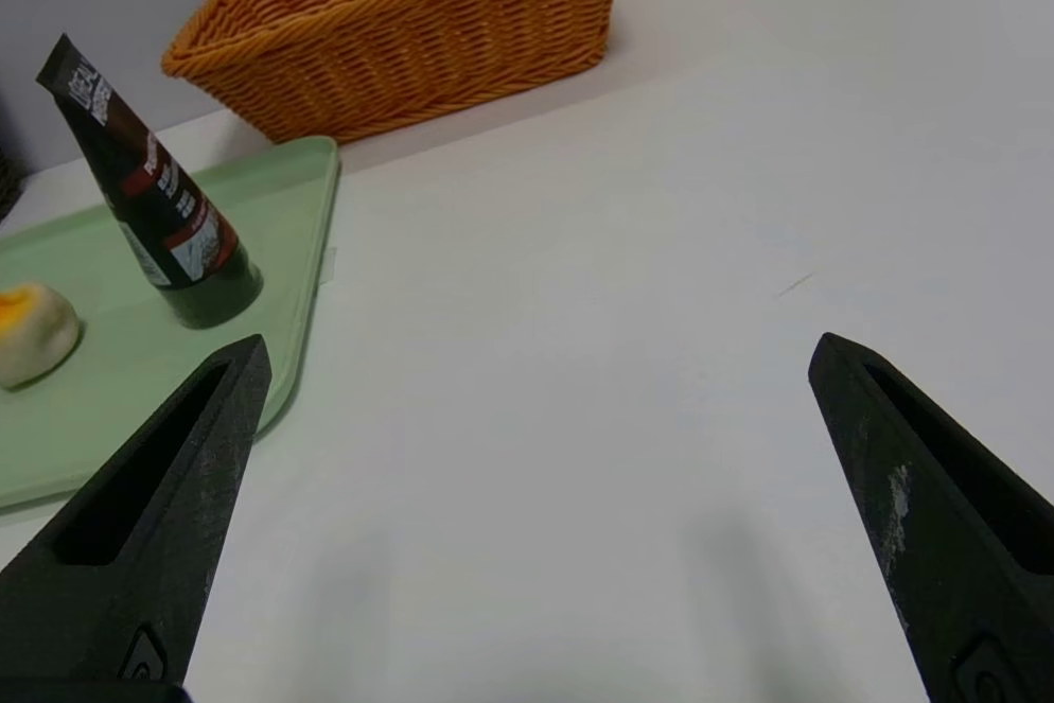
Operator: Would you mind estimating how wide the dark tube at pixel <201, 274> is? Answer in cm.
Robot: 3.4 cm.
